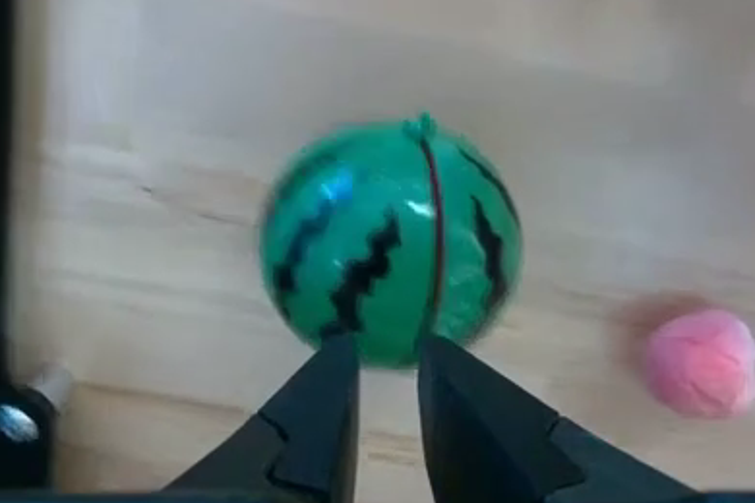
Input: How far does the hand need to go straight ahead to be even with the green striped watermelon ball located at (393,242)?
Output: 2.9 centimetres
